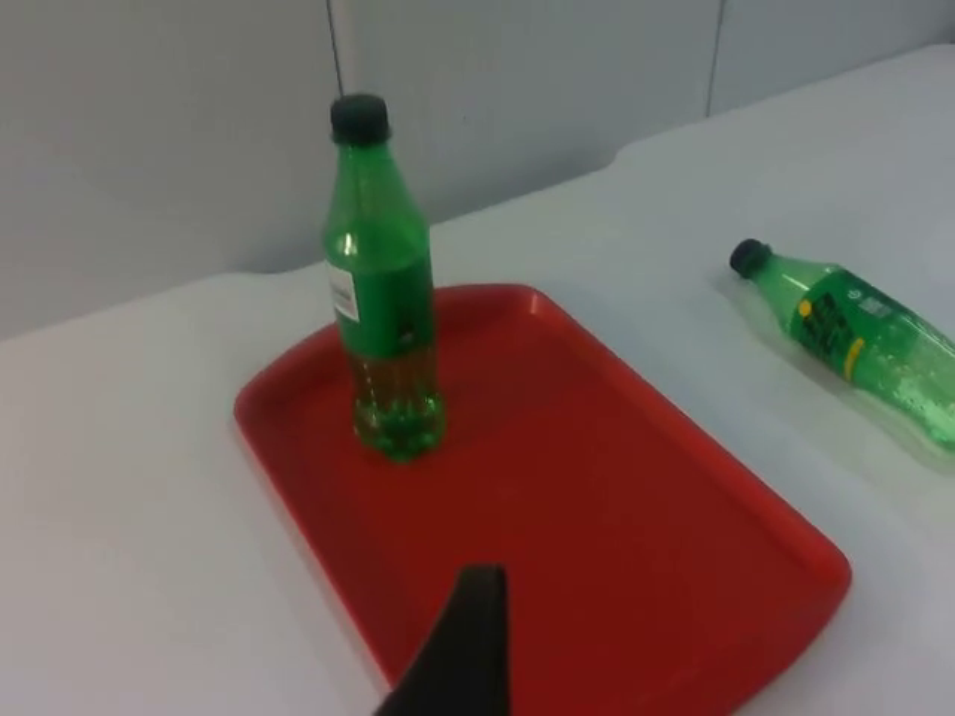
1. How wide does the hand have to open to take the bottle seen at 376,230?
Looks like 5.6cm.
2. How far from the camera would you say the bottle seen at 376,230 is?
It's 49.0cm away.
